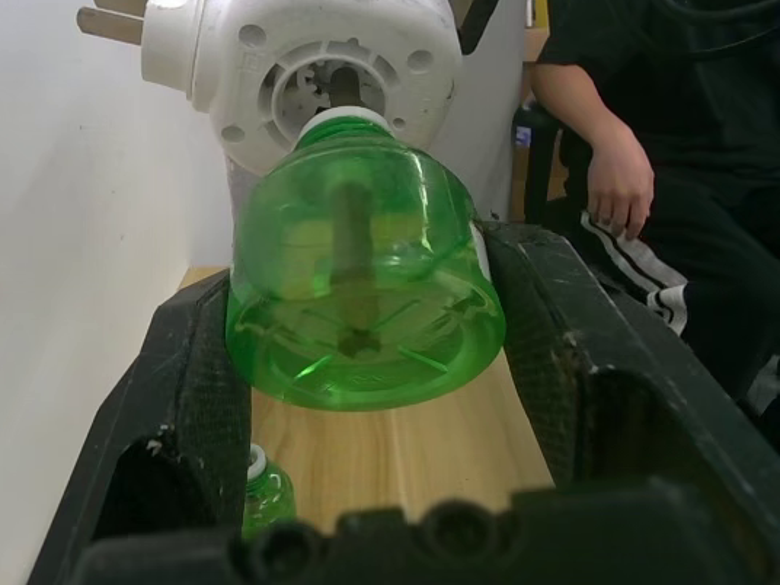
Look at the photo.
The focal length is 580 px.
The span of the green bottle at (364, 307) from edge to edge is 3.7 centimetres.
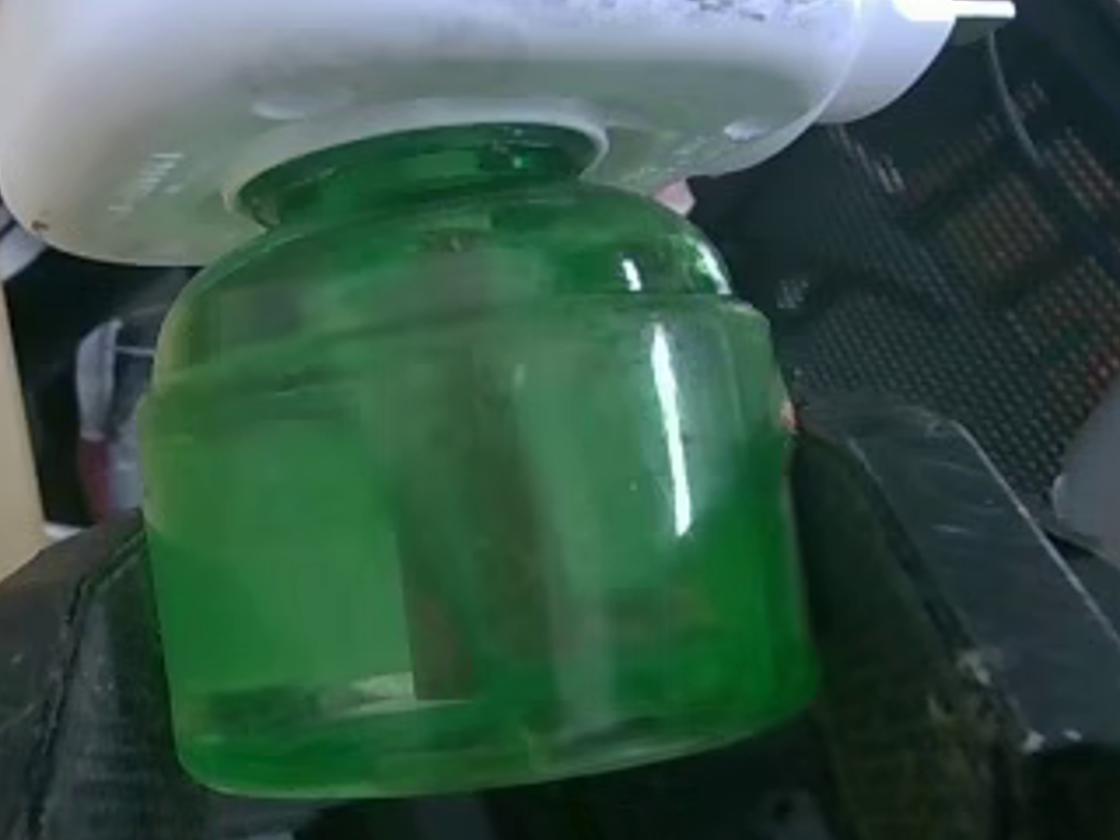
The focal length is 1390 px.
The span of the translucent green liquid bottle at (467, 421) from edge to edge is 4.0 centimetres.
